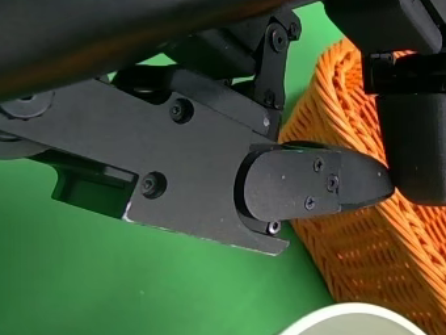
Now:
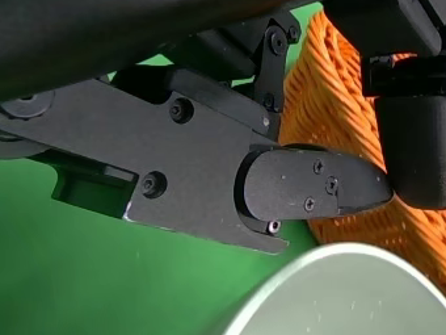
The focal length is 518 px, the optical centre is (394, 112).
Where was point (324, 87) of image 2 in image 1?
[331, 127]
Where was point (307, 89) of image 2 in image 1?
[314, 127]
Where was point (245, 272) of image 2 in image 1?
[248, 308]
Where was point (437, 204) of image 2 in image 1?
moved
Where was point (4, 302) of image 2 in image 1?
out of view
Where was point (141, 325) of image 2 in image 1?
out of view
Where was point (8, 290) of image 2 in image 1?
out of view
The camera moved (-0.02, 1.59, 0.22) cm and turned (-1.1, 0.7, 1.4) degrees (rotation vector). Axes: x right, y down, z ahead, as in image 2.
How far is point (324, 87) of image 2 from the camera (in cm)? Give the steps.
In image 1: (331, 127)
Lens distortion: small
With the camera's turn undone = (331, 127) rotated by (1.1, -0.7, -1.4) degrees = (325, 119)
Disparity in y = 119 - 87 = 32 px
Pixels from centre = 119 - 112 = 7 px
Depth = (focal length × move down - pixels from centre × move ahead) / disparity = (518 × 1.59 - 7 × 0.22) / 32 = (823.62 - 1.54) / 32 = 822.08 / 32 = 25.7 cm
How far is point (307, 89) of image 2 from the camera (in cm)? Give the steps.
In image 1: (314, 127)
Lens distortion: small
With the camera's turn undone = (314, 127) rotated by (1.1, -0.7, -1.4) degrees = (308, 119)
Disparity in y = 119 - 89 = 30 px
Pixels from centre = 119 - 112 = 7 px
Depth = (focal length × move down - pixels from centre × move ahead) / disparity = (518 × 1.59 - 7 × 0.22) / 30 = (823.62 - 1.54) / 30 = 822.08 / 30 = 27.4 cm
